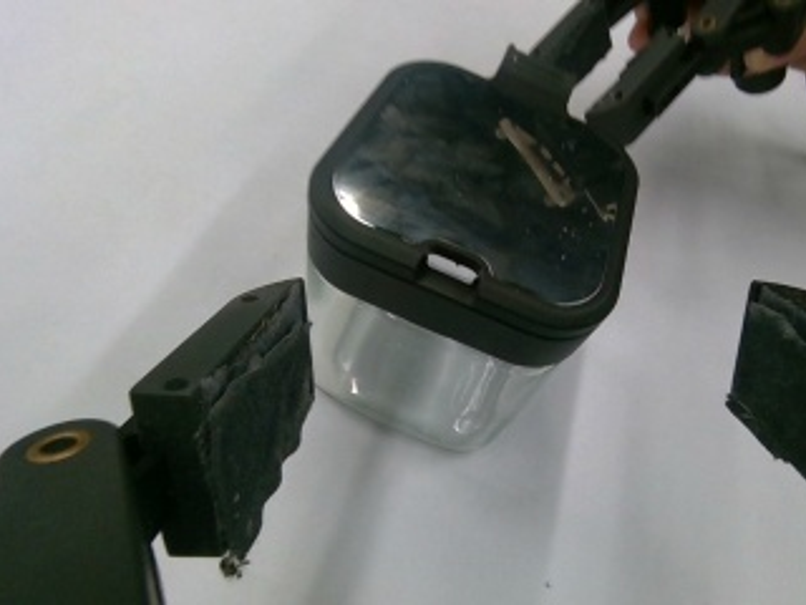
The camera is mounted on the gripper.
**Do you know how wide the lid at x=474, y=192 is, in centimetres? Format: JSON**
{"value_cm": 7.2}

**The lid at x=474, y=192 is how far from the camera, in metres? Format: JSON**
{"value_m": 0.128}

